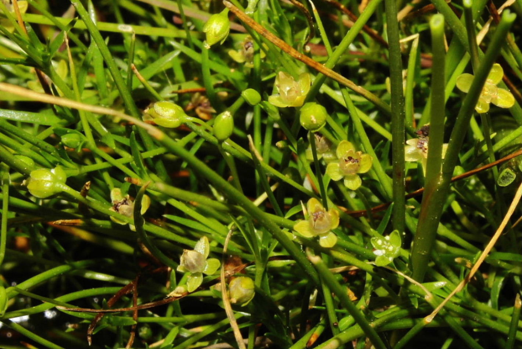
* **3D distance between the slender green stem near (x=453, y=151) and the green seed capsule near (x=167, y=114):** 22 mm.
